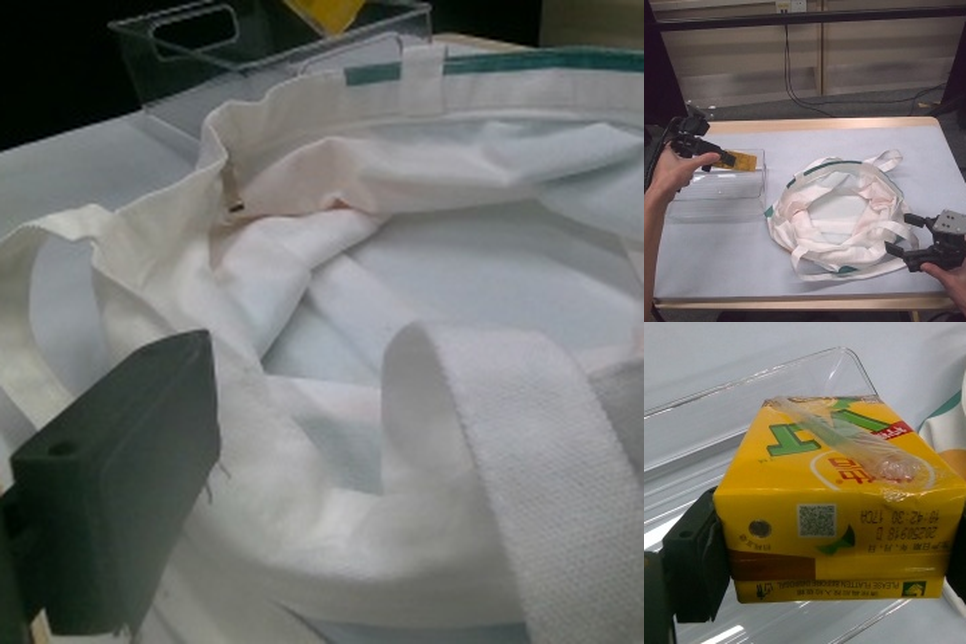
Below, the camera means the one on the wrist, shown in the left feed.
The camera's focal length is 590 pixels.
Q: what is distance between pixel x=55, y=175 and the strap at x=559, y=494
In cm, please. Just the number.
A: 48.5
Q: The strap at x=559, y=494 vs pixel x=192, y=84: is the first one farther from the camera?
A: No.
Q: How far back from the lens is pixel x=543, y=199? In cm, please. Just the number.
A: 25.9
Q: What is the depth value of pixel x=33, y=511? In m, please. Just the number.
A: 0.067
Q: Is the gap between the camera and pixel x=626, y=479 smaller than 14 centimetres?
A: Yes.
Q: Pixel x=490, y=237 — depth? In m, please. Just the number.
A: 0.290
